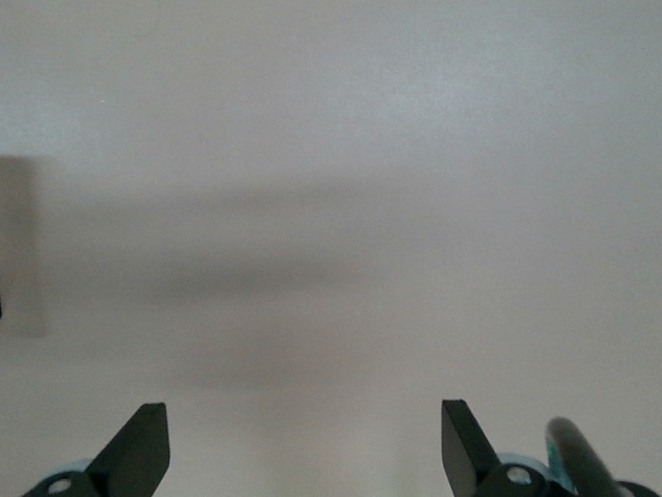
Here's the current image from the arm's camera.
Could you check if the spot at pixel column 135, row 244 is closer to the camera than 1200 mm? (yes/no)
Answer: Yes
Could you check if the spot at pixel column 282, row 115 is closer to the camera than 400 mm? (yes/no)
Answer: No
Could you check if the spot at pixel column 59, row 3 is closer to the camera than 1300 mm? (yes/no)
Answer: Yes
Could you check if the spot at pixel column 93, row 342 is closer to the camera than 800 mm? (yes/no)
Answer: Yes
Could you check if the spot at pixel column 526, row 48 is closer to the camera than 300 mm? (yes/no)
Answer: No
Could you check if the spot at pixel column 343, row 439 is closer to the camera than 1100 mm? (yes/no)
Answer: Yes
